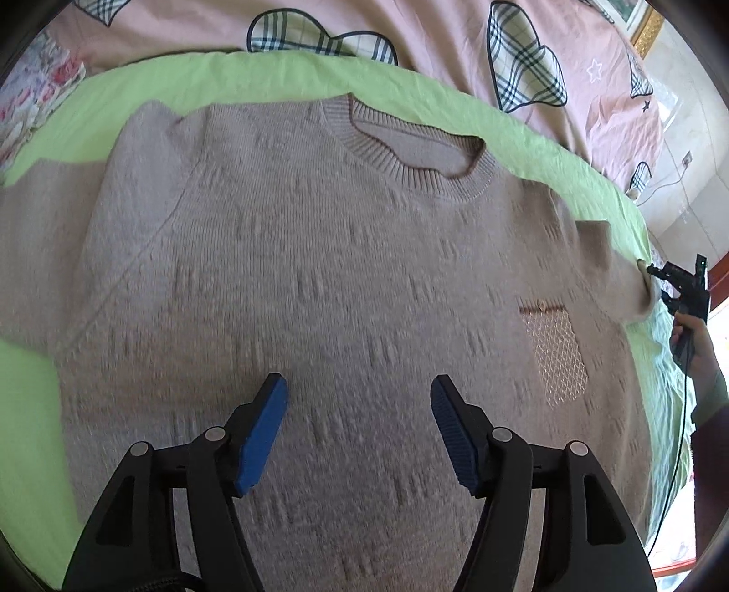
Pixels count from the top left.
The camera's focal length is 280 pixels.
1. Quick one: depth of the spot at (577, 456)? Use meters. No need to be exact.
Approx. 0.06m.
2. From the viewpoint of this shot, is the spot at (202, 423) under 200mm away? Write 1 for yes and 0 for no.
1
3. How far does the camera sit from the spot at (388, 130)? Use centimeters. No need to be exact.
Approx. 22cm.
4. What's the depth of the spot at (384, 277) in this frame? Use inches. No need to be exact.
Approx. 6in.
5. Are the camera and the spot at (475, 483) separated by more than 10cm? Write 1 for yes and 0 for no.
0
